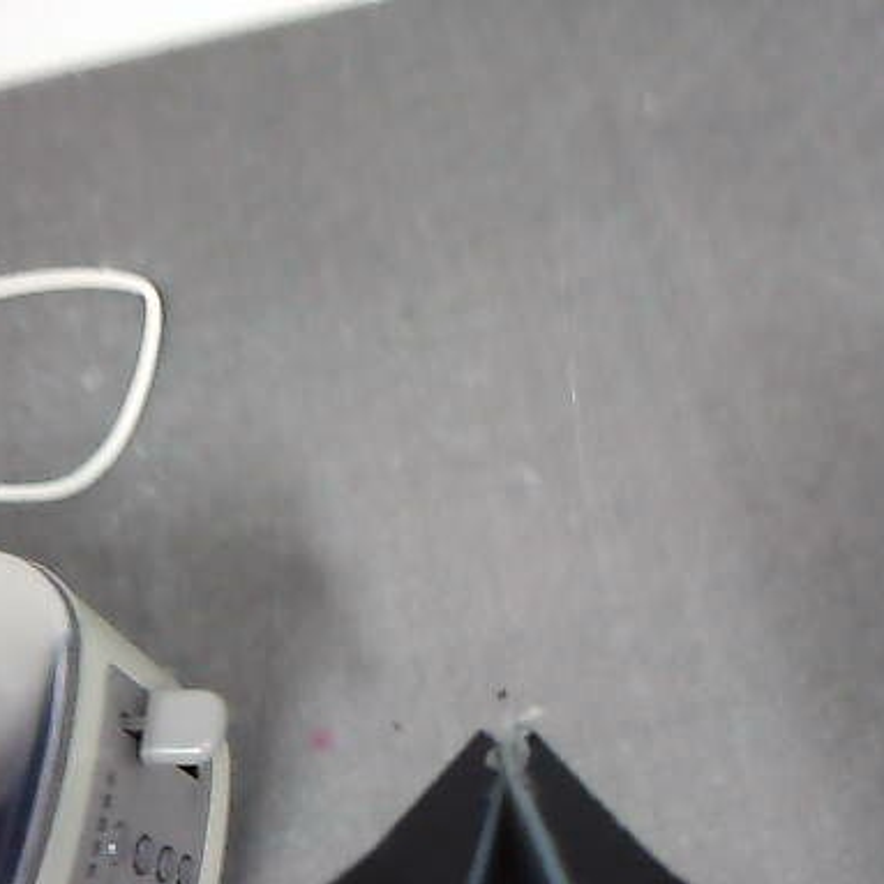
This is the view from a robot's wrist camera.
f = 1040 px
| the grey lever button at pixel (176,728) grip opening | 0.03 m |
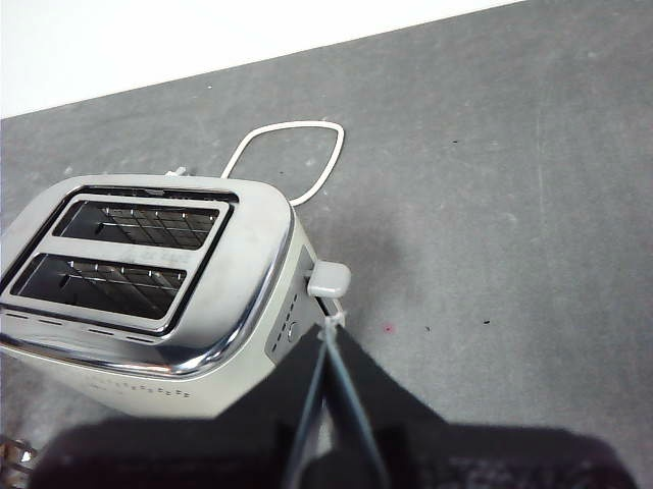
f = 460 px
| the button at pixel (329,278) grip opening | 0.03 m |
